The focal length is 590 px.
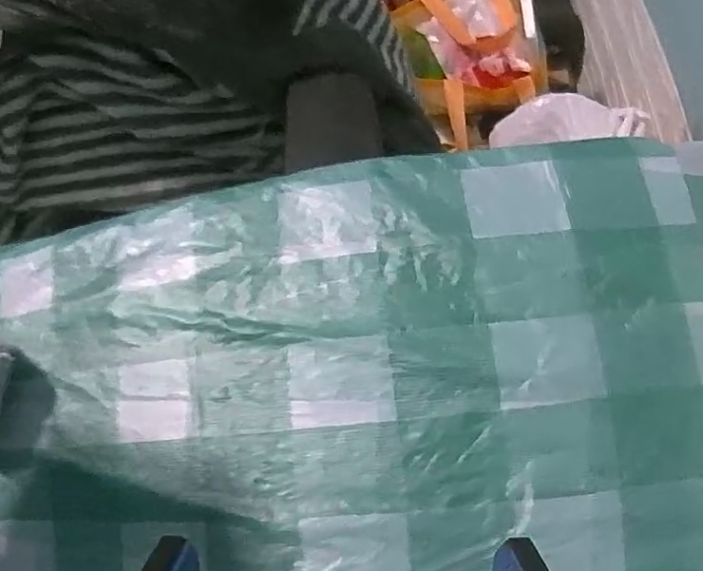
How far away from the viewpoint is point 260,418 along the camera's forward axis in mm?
198

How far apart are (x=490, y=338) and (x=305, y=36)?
24.8 centimetres

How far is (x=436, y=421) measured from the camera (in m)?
0.186

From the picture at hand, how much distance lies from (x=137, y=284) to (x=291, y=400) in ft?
0.271

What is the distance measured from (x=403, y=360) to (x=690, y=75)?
1.684 ft

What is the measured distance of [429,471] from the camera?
0.592 feet

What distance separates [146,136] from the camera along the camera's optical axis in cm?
41.7

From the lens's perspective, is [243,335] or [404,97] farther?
[404,97]

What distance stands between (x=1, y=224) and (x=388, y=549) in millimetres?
490

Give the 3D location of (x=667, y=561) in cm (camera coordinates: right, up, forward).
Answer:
(10.3, -8.3, 15.3)

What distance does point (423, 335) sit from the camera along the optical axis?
0.197 metres

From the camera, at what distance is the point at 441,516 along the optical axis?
6.87 inches

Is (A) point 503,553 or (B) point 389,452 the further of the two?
(B) point 389,452

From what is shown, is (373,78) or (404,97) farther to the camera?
(404,97)

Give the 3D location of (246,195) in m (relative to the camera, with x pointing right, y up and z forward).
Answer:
(-0.042, 0.037, 0.232)

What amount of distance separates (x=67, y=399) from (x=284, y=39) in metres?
0.246

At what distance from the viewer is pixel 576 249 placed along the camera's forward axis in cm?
19.7

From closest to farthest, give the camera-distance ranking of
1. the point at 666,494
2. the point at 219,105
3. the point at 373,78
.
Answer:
the point at 666,494 < the point at 373,78 < the point at 219,105

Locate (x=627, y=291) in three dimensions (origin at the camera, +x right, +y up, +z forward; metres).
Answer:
(0.095, 0.001, 0.188)

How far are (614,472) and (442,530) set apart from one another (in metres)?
0.059

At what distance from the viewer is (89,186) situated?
454mm

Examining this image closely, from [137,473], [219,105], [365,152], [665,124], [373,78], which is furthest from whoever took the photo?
[665,124]

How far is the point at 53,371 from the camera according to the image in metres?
0.222
